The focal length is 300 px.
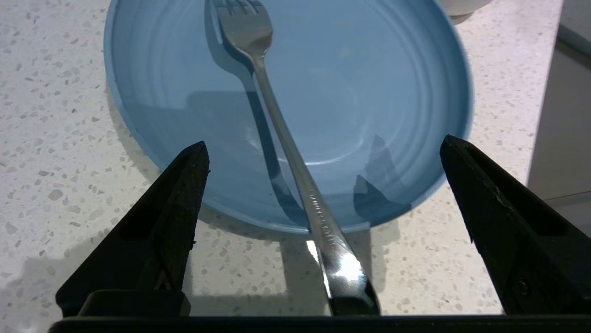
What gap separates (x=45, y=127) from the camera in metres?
0.152

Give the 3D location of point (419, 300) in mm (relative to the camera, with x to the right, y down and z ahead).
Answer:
(69, 73, 165)

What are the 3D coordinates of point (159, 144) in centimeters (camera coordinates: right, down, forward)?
(-6.6, -1.3, 14.5)

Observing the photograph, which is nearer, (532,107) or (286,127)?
(286,127)

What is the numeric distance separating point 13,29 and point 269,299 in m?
0.204

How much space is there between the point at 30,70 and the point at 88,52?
0.098 ft

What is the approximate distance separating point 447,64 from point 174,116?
16.9 cm

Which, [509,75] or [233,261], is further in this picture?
[509,75]

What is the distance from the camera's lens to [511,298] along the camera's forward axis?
8.9cm

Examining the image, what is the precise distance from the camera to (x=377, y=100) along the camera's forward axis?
186 millimetres

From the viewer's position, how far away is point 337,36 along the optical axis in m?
0.192

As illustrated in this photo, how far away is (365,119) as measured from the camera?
0.596ft

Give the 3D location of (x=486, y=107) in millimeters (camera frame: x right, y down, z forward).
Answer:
(138, -45, 214)

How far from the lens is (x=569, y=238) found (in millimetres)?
80

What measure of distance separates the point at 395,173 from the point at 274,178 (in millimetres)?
70

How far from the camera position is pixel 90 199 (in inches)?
5.76

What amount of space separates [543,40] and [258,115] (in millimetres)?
255

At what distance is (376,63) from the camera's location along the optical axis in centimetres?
19.4

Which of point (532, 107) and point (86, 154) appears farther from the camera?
point (532, 107)

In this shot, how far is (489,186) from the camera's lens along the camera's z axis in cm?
9.9

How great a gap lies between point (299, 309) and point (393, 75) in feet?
0.498
